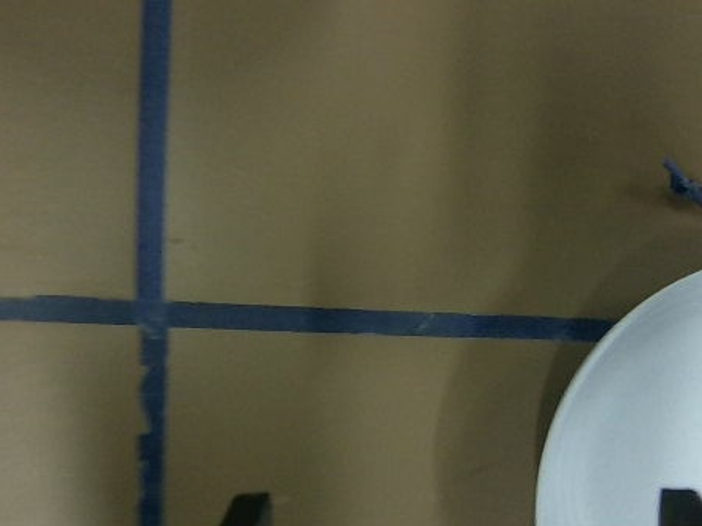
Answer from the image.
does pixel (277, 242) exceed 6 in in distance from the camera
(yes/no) Yes
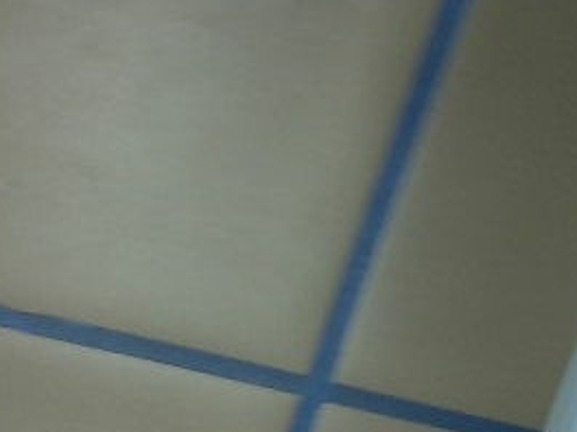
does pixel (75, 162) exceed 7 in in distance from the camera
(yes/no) Yes
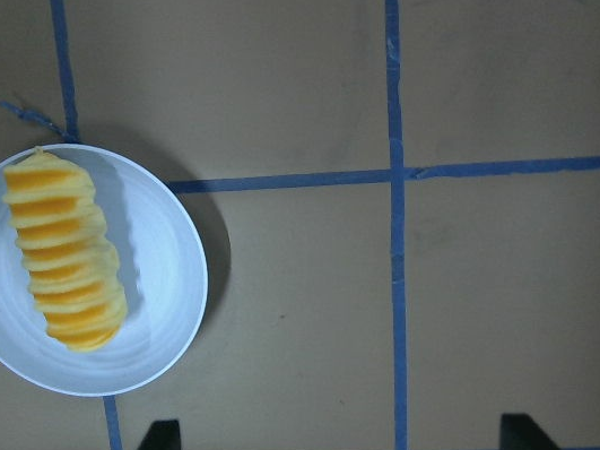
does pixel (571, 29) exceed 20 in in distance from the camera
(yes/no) No
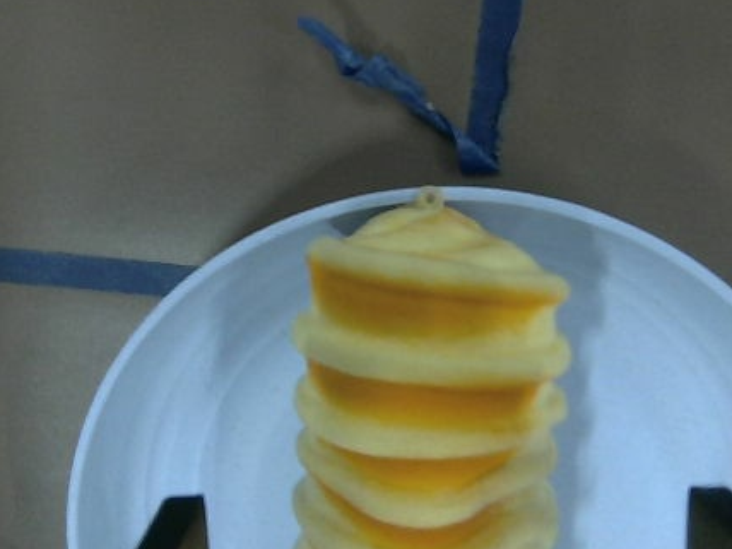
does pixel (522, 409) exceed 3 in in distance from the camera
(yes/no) Yes
